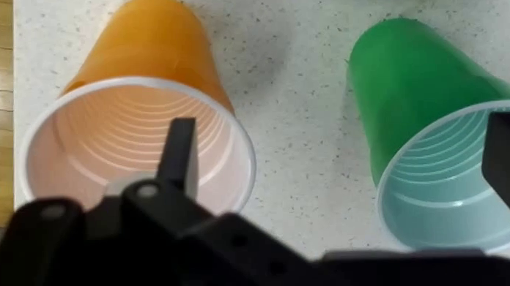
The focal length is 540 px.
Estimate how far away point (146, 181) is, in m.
0.12
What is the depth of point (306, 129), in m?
0.35
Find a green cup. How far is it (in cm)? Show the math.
Pixel: (429, 95)
Edges: (386, 227), (486, 72)
Span in the image = sqrt((486 - 386)^2 + (227 - 72)^2) = 184 px
Real span: about 8.6 cm
Distance = focal length * real span / span in the image = 540 * 8.6 / 184 = 25.2 cm
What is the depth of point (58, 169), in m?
0.23
